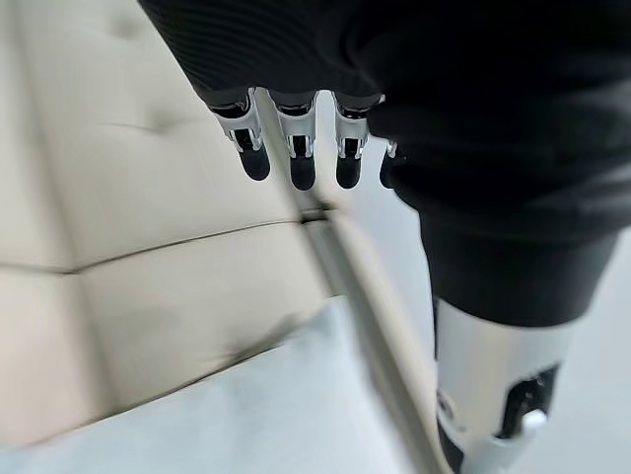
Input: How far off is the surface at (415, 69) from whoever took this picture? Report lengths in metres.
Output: 0.053 m
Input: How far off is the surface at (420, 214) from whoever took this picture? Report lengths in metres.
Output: 0.070 m
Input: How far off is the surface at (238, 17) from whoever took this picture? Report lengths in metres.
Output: 0.068 m
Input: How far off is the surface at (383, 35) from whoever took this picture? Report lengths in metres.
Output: 0.054 m
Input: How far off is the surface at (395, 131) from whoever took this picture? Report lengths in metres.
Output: 0.063 m
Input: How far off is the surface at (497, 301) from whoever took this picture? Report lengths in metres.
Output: 0.065 m
